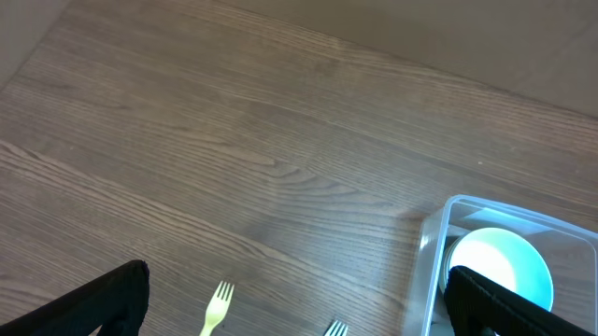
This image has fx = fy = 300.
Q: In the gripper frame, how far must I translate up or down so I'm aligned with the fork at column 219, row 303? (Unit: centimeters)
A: down 26.3 cm
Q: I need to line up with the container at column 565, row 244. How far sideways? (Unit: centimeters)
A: right 32.1 cm
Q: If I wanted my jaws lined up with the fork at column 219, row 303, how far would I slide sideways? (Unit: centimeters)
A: left 10.7 cm
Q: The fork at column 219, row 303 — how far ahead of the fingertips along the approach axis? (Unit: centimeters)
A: 20.8 cm
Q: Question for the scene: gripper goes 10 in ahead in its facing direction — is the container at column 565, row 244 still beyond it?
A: no
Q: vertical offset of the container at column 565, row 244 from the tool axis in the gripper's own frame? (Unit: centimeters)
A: down 17.0 cm
